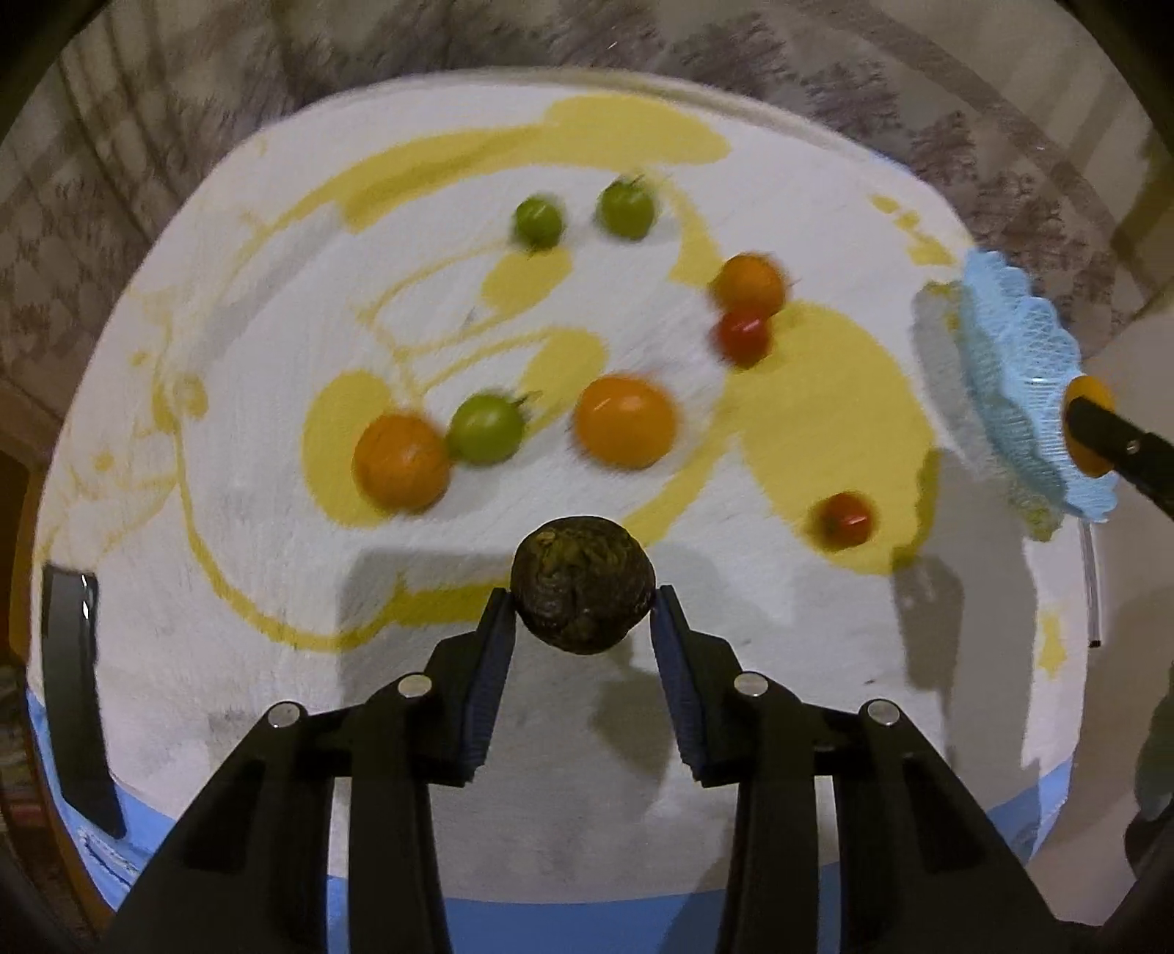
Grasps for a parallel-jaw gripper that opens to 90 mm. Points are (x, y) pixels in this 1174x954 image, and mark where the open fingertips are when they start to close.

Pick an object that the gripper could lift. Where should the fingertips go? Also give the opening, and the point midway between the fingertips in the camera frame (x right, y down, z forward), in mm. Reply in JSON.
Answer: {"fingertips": [[349, 487], [545, 432]], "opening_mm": 84, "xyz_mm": [-55, -10, 174]}

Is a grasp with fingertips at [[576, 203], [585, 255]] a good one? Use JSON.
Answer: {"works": false, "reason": "misses"}

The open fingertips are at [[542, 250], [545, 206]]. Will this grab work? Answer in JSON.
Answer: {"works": true}

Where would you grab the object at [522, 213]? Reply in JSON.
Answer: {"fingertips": [[485, 224], [594, 229]]}

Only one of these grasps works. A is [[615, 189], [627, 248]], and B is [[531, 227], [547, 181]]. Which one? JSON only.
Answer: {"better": "A", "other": "misses"}

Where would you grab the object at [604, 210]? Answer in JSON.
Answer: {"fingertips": [[578, 207], [671, 227]]}

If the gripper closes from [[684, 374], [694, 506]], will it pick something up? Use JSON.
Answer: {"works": false, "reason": "slips"}

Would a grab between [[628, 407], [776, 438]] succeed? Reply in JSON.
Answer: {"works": false, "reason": "finger_hits_object"}

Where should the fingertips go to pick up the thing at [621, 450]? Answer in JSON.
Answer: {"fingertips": [[621, 501], [622, 367]]}

